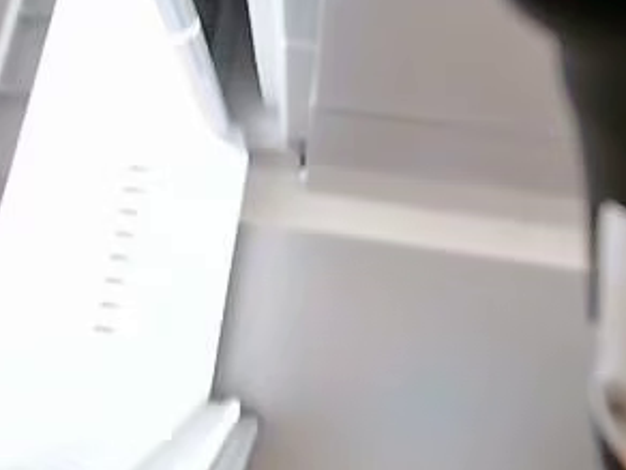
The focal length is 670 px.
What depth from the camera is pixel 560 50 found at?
0.064m

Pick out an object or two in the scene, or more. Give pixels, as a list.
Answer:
- white drawer wall [50,325]

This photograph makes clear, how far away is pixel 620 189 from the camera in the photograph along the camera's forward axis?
0.070 m

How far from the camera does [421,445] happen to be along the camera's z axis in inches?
27.27

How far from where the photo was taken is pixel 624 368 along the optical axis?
8.9 centimetres

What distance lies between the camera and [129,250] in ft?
1.318
